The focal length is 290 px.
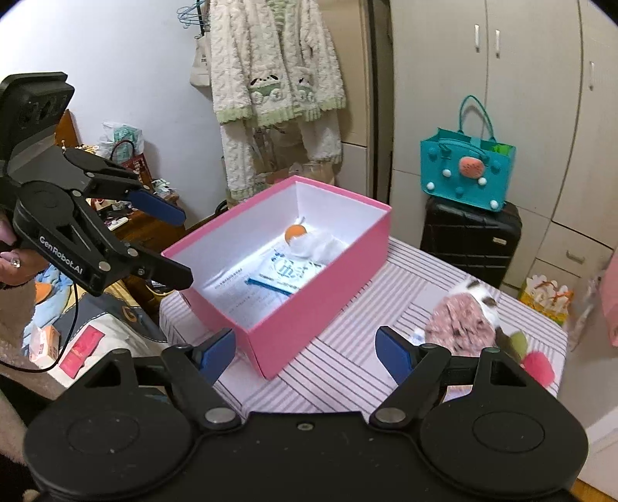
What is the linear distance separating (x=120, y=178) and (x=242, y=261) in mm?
307

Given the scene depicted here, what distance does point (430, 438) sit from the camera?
0.05 m

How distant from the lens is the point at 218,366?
0.12m

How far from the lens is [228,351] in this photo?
129 millimetres

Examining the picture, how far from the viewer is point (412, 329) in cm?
36.7

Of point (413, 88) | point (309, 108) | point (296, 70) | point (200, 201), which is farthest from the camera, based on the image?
point (200, 201)

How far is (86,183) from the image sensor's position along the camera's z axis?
0.15m

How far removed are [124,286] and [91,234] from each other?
3.401ft

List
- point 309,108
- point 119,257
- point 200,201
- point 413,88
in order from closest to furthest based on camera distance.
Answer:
point 119,257 < point 413,88 < point 309,108 < point 200,201

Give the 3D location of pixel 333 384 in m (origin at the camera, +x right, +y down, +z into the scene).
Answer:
(0.034, 0.138, 0.322)

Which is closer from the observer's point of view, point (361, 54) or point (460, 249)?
point (460, 249)

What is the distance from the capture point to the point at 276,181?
1272 millimetres

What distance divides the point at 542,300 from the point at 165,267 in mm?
1233

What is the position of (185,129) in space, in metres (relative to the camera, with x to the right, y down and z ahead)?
(-0.627, -0.728, 1.300)

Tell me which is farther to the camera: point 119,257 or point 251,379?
point 251,379

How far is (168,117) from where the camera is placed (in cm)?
120.0

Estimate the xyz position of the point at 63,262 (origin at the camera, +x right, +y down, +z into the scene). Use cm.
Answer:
(-12.0, -0.2, 10.6)

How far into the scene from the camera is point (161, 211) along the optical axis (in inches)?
8.89

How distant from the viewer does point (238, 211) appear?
439 mm

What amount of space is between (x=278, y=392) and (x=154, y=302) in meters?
1.03

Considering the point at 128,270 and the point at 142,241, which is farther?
the point at 142,241

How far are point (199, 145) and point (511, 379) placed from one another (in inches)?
64.70

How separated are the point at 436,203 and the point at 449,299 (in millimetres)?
666
